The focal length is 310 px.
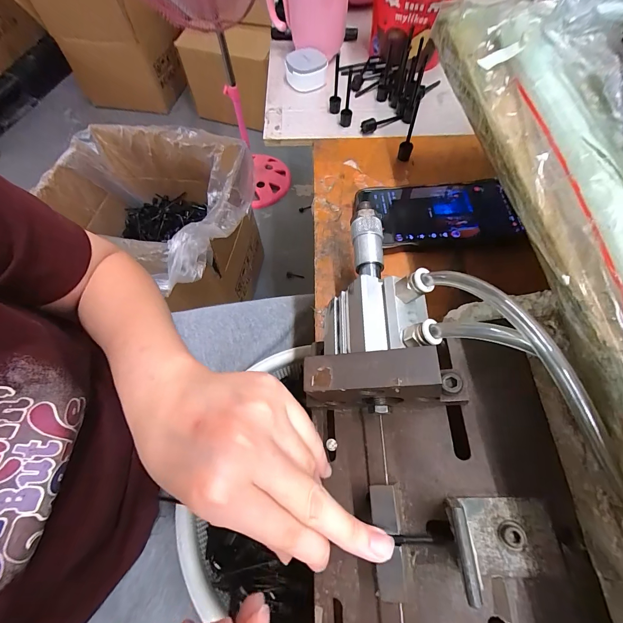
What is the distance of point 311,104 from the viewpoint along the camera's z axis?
433 millimetres

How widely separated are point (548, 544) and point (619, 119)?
236 mm

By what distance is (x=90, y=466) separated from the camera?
0.897ft

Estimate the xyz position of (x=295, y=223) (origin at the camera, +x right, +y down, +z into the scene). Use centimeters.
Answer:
(-6.2, -34.8, 123.9)

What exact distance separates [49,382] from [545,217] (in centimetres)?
31.2

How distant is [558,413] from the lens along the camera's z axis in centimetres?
19.9

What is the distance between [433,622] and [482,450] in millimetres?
93

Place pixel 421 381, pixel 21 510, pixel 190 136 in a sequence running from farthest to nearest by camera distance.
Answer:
1. pixel 190 136
2. pixel 21 510
3. pixel 421 381

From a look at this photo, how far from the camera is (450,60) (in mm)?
251

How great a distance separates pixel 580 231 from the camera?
147 millimetres

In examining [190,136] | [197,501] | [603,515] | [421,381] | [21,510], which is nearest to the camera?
[197,501]

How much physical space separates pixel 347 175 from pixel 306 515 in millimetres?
334

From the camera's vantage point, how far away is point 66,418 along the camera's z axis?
8.71 inches

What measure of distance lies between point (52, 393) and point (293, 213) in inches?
45.05

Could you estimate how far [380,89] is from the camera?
0.419m

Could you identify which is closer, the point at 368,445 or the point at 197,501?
the point at 197,501

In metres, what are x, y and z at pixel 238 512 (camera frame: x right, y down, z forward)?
(-0.030, 0.084, 0.131)

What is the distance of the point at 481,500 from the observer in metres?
0.177

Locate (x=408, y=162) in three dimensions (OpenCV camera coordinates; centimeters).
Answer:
(11.2, -17.3, 36.5)

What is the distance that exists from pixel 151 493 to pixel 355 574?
25.0 cm

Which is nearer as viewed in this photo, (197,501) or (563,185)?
(197,501)

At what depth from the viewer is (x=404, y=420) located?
211 millimetres

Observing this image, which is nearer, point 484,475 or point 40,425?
point 484,475
